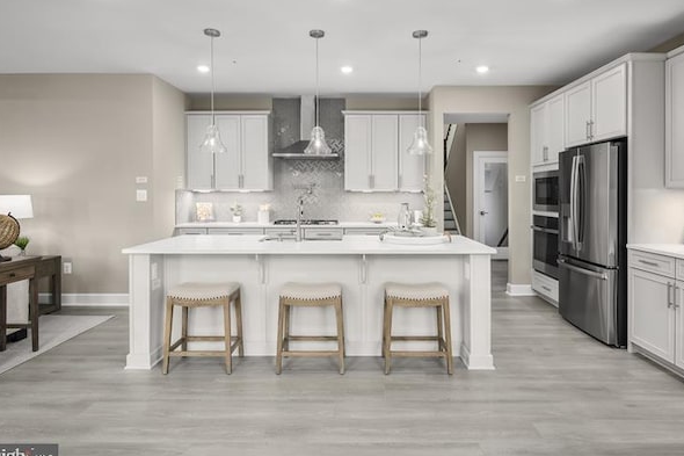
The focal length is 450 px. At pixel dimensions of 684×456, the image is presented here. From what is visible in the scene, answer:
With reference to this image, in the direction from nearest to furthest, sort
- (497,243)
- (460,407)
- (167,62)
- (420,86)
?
(460,407), (167,62), (420,86), (497,243)

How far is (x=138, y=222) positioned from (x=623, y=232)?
4.90 m

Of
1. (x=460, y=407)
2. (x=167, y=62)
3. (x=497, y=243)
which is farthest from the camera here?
(x=497, y=243)

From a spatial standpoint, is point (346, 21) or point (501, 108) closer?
point (346, 21)

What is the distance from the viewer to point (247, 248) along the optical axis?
3.23 meters

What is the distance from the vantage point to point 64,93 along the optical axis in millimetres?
5168

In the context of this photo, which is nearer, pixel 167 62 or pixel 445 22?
pixel 445 22

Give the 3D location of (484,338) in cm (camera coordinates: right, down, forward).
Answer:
(103, 80, 325)

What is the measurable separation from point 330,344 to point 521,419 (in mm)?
1509

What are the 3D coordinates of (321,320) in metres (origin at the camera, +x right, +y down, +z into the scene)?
(-0.16, 0.72, 3.49)

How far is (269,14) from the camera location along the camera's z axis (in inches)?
137

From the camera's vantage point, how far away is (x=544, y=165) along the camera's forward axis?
16.9 ft

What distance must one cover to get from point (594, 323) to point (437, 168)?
2594mm

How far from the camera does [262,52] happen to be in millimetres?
4370

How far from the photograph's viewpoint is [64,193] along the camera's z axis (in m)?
5.21

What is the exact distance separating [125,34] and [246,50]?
1039 millimetres

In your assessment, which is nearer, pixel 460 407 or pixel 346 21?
pixel 460 407

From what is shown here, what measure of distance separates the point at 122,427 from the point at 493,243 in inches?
294

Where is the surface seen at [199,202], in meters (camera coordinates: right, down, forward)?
(-2.02, -0.36, 6.40)

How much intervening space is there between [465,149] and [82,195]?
6392mm

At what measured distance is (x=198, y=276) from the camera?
11.7 feet

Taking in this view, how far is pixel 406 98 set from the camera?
6210mm

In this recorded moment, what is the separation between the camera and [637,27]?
12.1 ft
